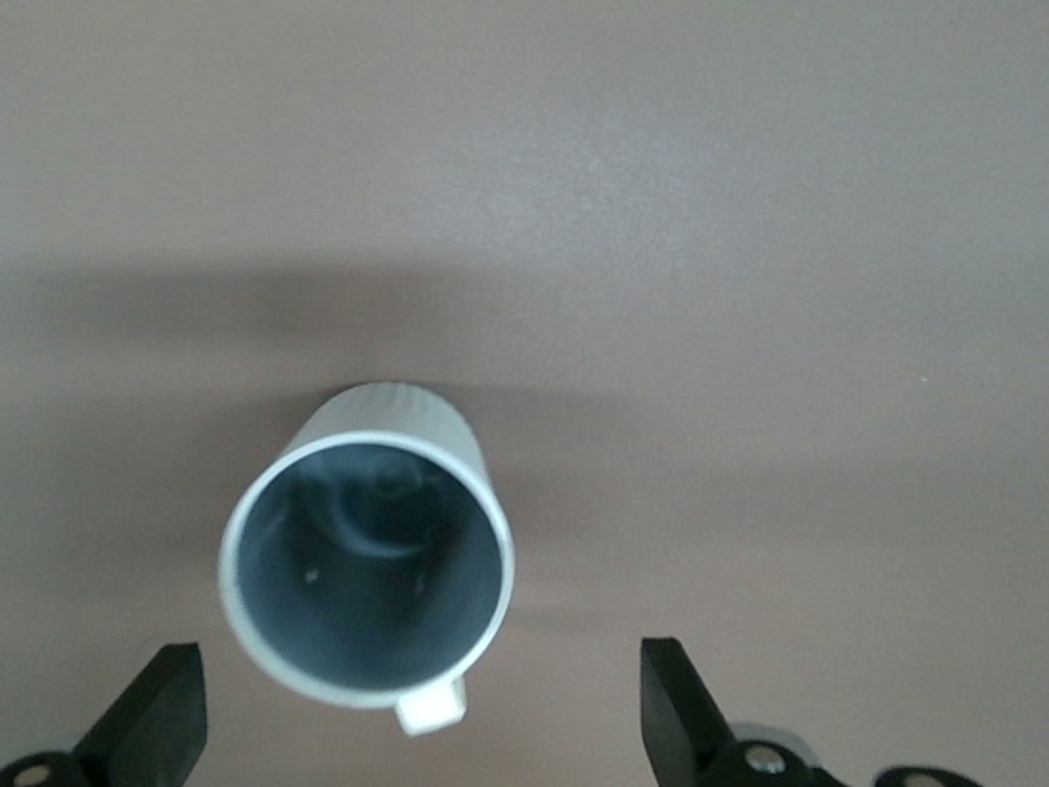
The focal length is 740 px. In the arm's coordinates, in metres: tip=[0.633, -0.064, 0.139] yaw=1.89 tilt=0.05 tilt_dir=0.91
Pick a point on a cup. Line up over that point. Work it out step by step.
Cup: at (366, 552)
Going straight down, the gripper lands at: (431, 483)
Error right in the picture ≈ -0.027 m
Error up in the picture ≈ -0.027 m
Picture right, in the arm's axes = (cos(yaw), sin(yaw)) = (cos(1.89), sin(1.89)) = (-0.314, 0.949)
Picture up, in the arm's axes = (-sin(yaw), cos(yaw)) = (-0.949, -0.314)
Move = error right · picture right + error up · picture up = -0.027 · (-0.314, 0.949) + (-0.027) · (-0.949, -0.314) = (0.034, -0.017) m
Goal = tip + move = (0.633, -0.064) + (0.034, -0.017) = (0.667, -0.081) m
Distance to move = √(0.034² + (-0.017)²) = 0.038 m
Lined up before moving (within 0.02 m)? 0.038 ≥ 0.02, so no
